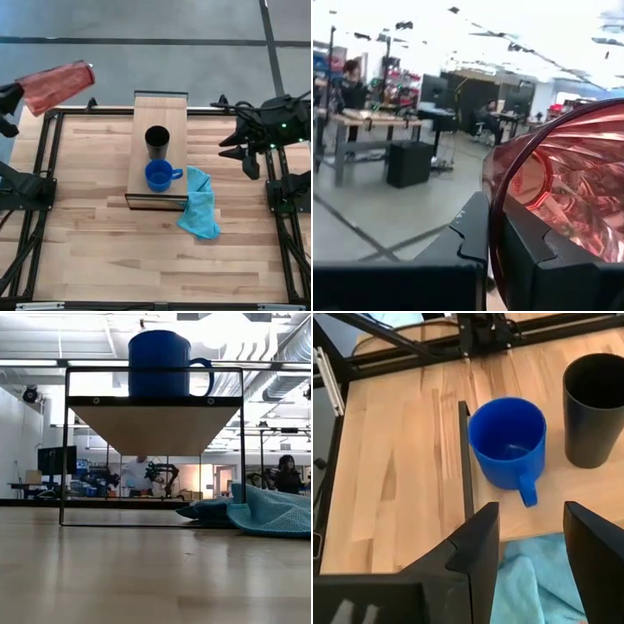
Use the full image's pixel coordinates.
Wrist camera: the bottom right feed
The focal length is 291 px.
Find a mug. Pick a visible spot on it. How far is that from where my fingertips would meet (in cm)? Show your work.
Where the fingertips would meet: pixel (535, 513), depth ≈ 10.9 cm
Mug: pixel (507, 441), depth ≈ 38.8 cm
Ahead = object depth − fingertip depth = 38.8 − 10.9 = 27.9 cm
Right of the fingertips ≈ -1.1 cm
Down from the fingertips ≈ -4.9 cm
Distance = √(ahead² + right² + down²) = √(27.9² + (-1.1)² + (-4.9)²) = 28.3 cm
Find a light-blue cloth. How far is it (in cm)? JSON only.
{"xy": [523, 570], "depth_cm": 42.3}
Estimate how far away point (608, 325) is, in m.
0.717
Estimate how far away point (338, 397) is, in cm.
68.9
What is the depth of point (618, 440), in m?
0.400
